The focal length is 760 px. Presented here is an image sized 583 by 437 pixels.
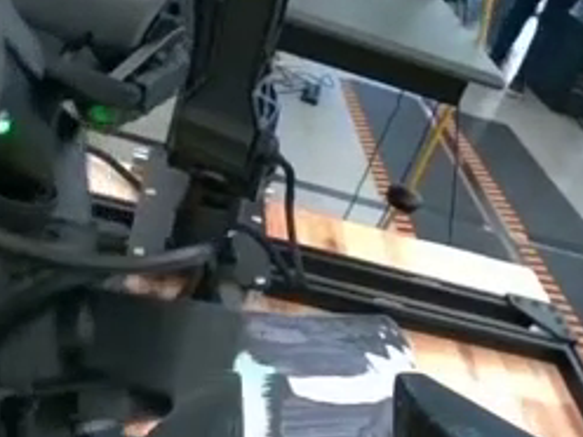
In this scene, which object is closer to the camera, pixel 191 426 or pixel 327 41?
pixel 191 426

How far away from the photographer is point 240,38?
0.557 meters

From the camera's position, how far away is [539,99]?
4.775m

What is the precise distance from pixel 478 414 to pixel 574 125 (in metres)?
4.804

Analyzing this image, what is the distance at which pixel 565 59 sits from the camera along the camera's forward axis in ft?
14.974

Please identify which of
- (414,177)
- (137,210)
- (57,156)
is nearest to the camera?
(57,156)

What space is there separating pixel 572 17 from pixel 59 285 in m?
4.662

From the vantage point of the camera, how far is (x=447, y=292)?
29.47 inches

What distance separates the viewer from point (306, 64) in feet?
12.016

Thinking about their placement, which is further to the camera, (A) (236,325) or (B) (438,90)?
(B) (438,90)

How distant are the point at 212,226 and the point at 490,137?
3.445m

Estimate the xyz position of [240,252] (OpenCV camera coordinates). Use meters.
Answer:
(-0.045, 0.031, 0.667)

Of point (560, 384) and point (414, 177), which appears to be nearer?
point (560, 384)

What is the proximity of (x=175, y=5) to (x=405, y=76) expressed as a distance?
0.749 m

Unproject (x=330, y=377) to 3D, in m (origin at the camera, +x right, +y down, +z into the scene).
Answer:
(0.030, 0.125, 0.593)

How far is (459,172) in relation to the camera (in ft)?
10.968

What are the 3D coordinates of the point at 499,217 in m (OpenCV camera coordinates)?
(0.829, 0.000, 3.102)

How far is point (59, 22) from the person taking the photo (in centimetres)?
29.3

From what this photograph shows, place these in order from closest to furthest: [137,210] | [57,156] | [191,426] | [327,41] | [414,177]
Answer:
[191,426] < [57,156] < [137,210] < [327,41] < [414,177]

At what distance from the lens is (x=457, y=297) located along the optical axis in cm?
74.9

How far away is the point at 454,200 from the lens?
10.169 feet

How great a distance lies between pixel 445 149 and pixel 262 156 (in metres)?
3.060

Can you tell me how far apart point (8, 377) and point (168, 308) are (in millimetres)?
60
